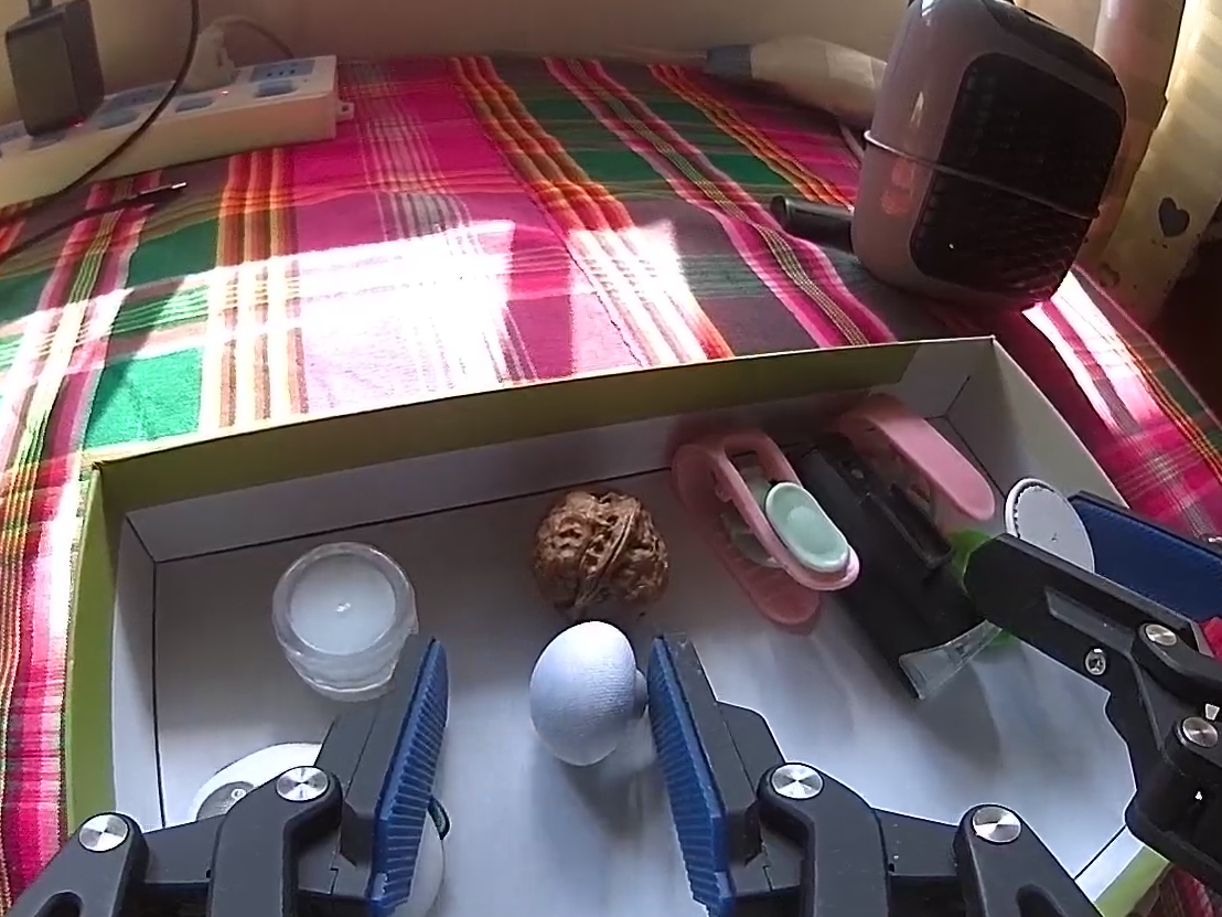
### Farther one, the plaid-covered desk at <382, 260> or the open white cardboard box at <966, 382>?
The plaid-covered desk

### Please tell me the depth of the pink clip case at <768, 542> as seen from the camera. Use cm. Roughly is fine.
14 centimetres

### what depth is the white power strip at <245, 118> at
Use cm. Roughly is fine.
26 centimetres

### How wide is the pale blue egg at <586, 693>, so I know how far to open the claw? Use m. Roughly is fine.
0.02 metres

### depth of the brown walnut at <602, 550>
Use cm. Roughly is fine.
13 centimetres

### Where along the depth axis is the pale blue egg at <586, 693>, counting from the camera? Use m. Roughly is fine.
0.11 metres

